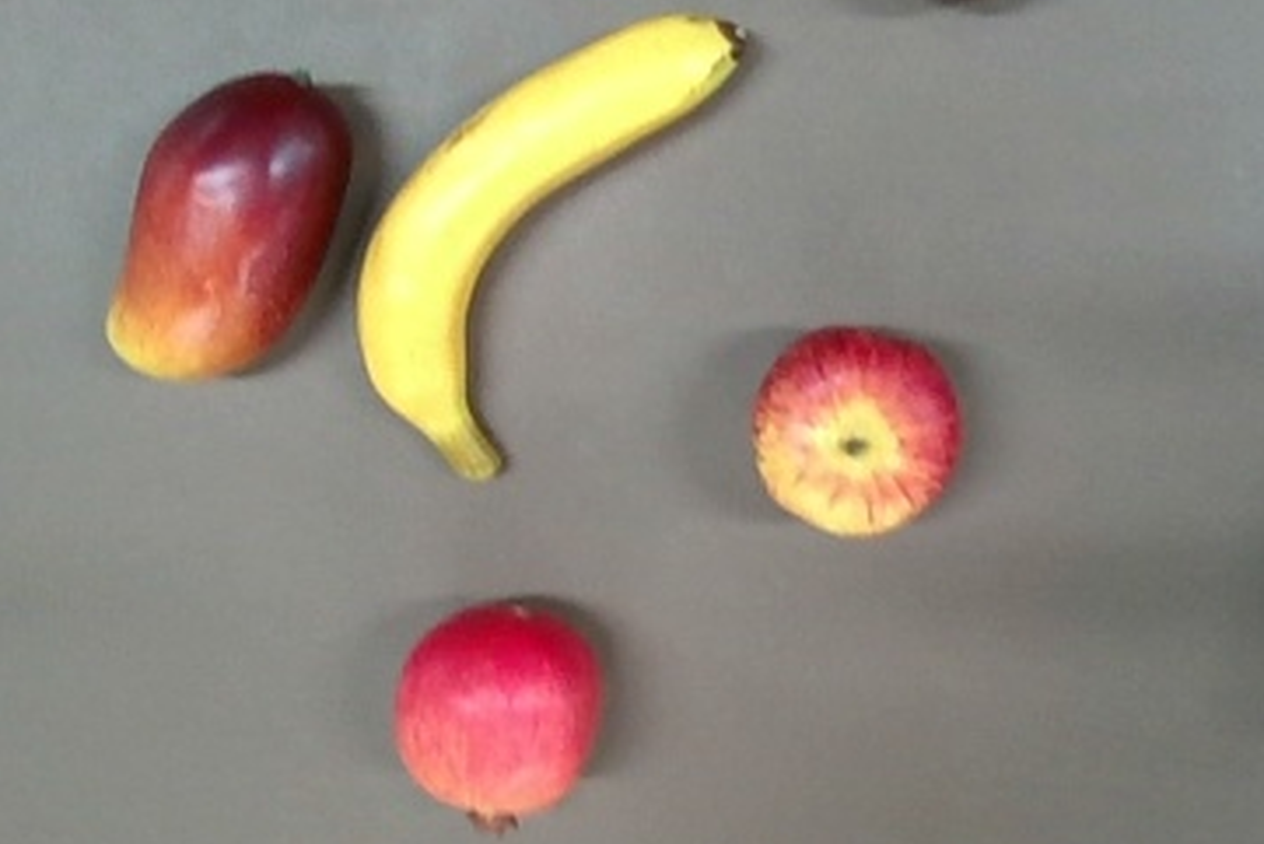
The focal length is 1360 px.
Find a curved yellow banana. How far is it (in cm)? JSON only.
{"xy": [491, 222], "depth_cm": 48.1}
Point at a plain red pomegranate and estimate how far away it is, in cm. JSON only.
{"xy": [498, 712], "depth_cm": 49.0}
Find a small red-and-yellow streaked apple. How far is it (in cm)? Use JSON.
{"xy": [856, 432], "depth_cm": 46.1}
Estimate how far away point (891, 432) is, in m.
0.461
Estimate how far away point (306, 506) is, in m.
0.543
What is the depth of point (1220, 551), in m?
0.528
